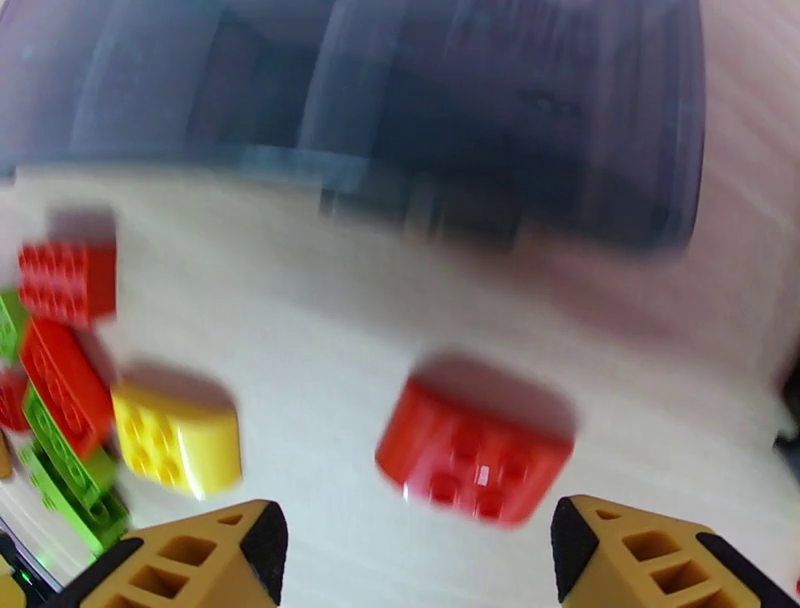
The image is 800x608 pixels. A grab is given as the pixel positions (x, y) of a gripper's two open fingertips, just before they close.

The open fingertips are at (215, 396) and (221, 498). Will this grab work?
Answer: Yes

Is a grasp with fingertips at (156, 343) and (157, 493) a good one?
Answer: Yes

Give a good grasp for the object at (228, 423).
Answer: [[142, 350], [184, 498]]

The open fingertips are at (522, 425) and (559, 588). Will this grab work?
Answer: No

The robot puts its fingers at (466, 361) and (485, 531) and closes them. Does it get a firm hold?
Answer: Yes

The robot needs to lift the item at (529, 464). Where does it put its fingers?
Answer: [[441, 511], [511, 386]]

